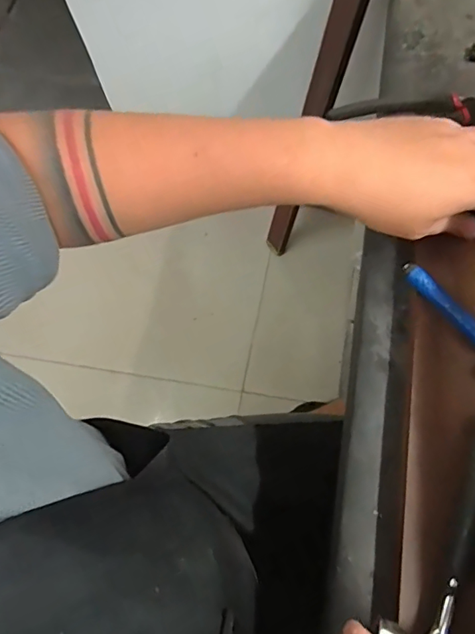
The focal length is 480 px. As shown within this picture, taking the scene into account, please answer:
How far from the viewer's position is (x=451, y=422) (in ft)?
1.14

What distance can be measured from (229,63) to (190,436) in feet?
3.10

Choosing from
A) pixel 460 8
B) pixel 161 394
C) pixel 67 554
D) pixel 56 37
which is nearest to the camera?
pixel 67 554

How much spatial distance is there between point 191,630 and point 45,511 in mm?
110

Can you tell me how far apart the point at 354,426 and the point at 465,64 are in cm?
41.4

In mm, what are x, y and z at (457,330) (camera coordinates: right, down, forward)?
(178, 11, 363)

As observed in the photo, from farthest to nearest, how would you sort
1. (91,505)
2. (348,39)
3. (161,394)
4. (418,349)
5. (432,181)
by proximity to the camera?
(161,394) > (348,39) > (418,349) > (432,181) > (91,505)

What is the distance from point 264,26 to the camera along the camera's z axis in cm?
103.5

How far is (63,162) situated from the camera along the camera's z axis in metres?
0.35

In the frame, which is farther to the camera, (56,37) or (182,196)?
(56,37)

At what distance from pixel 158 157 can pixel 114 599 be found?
267 millimetres

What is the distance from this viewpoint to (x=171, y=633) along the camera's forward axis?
258mm

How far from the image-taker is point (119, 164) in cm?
34.6

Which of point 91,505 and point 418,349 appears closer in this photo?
point 91,505

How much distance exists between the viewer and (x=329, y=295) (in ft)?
4.13

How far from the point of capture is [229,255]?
131.3 centimetres

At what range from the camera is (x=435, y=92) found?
1.565ft

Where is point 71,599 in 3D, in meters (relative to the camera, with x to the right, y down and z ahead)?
(-0.070, 0.122, 0.216)

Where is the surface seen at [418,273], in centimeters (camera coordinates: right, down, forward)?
(14.7, -3.5, 36.7)

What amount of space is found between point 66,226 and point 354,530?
321 millimetres

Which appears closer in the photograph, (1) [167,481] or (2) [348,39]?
(1) [167,481]

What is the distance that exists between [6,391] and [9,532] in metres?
0.06

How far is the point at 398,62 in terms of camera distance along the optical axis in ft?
1.66
